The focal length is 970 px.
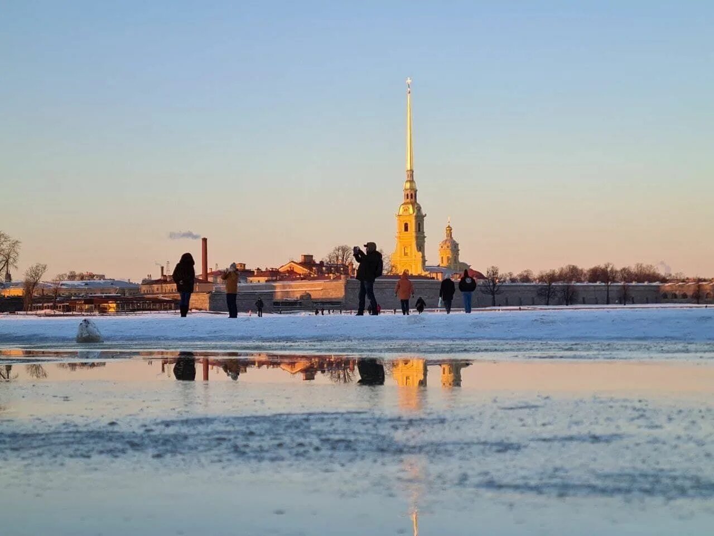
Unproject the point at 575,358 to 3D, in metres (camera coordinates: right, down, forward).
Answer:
(3.21, 1.32, 14.23)

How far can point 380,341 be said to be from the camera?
2008 centimetres

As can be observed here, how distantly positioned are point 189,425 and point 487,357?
7688 mm

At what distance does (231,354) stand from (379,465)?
1058 centimetres

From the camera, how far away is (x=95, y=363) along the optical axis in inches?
575

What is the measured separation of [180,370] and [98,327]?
11.9 metres

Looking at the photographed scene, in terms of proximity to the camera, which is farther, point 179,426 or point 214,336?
point 214,336

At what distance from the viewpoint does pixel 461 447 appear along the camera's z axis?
21.2ft

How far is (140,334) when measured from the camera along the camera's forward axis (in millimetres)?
22703

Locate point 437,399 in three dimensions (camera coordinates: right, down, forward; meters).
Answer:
(0.75, 1.23, 9.08)

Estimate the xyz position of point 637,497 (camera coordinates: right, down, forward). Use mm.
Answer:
(1459, 1192, 5062)

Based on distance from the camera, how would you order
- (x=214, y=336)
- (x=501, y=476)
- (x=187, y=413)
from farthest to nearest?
(x=214, y=336) → (x=187, y=413) → (x=501, y=476)

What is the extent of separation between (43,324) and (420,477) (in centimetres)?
2133

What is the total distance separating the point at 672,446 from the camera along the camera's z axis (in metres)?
6.43

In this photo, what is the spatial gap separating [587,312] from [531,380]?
12462mm

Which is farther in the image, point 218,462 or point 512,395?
point 512,395

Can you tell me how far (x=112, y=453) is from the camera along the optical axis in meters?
6.45

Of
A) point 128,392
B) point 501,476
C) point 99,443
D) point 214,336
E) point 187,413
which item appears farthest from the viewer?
point 214,336

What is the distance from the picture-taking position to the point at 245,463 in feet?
20.0

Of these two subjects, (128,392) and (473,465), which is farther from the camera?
(128,392)

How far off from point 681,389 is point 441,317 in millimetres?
12899

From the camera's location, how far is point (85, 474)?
5.77 metres

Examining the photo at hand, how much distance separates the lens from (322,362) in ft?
46.3
